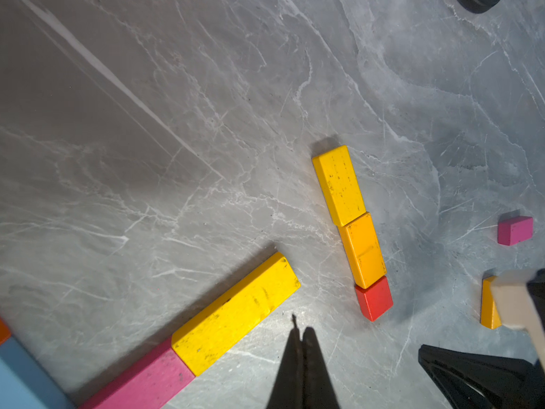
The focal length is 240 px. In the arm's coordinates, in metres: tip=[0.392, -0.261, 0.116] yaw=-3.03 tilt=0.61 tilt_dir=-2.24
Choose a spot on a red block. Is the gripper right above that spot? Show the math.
Red block: at (375, 300)
Where the gripper would land: (251, 274)
Offset right in the picture ≈ 0.118 m
Offset up in the picture ≈ -0.040 m
Picture right, in the arm's axes = (cos(yaw), sin(yaw)) = (cos(-3.03), sin(-3.03)) = (-0.994, -0.111)
Picture up, in the arm's axes = (-sin(yaw), cos(yaw)) = (0.111, -0.994)
Move = offset right × picture right + offset up × picture up = 0.118 × (-0.994, -0.111) + (-0.040) × (0.111, -0.994) = (-0.122, 0.027) m
Goal = tip + move = (0.392, -0.261) + (-0.122, 0.027) = (0.270, -0.234) m
Length of the move = √((-0.122)² + 0.027²) = 0.125 m
Lined up (within 0.02 m)? 0.125 ≥ 0.02, so no
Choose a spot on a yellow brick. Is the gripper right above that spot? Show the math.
Yellow brick: at (204, 338)
Where the gripper would land: (251, 274)
Offset right in the picture ≈ -0.032 m
Offset up in the picture ≈ -0.037 m
Picture right, in the arm's axes = (cos(yaw), sin(yaw)) = (cos(-3.03), sin(-3.03)) = (-0.994, -0.111)
Picture up, in the arm's axes = (-sin(yaw), cos(yaw)) = (0.111, -0.994)
Move = offset right × picture right + offset up × picture up = -0.032 × (-0.994, -0.111) + (-0.037) × (0.111, -0.994) = (0.028, 0.040) m
Goal = tip + move = (0.392, -0.261) + (0.028, 0.040) = (0.420, -0.221) m
Length of the move = √(0.028² + 0.040²) = 0.049 m
Lined up (within 0.02 m)? 0.049 ≥ 0.02, so no
